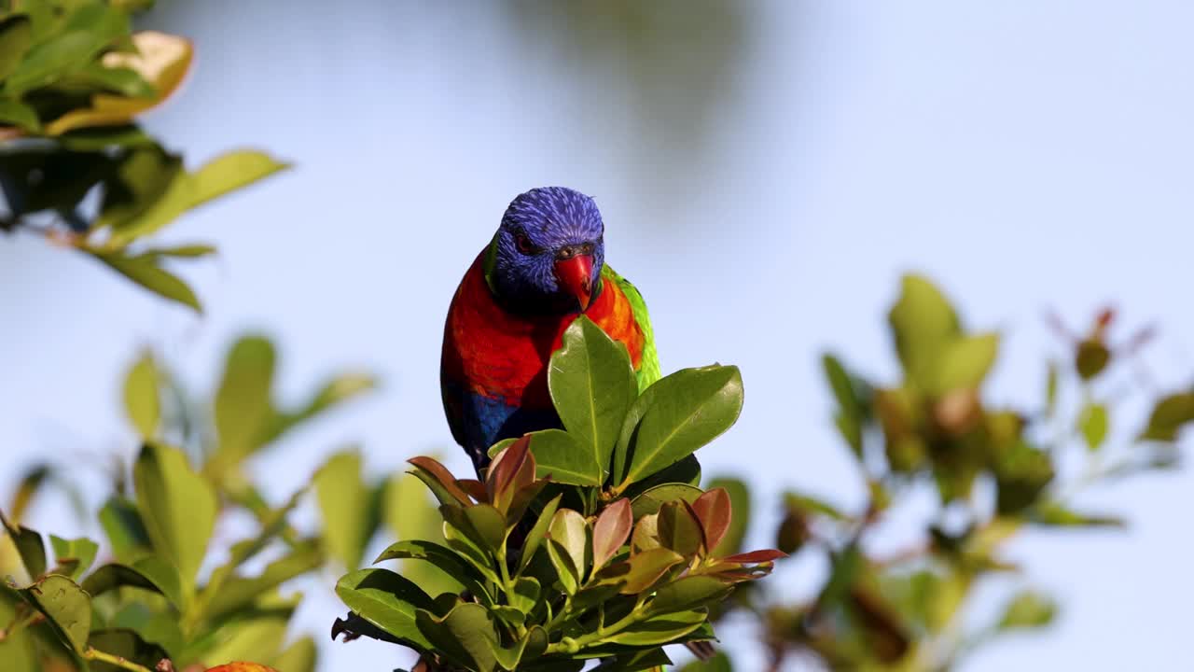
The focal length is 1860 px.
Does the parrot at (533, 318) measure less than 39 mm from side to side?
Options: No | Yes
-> No
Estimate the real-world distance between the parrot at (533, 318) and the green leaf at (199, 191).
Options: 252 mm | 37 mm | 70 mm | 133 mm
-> 133 mm
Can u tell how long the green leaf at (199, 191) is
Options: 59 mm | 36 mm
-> 59 mm
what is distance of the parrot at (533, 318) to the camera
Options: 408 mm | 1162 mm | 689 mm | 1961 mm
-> 689 mm
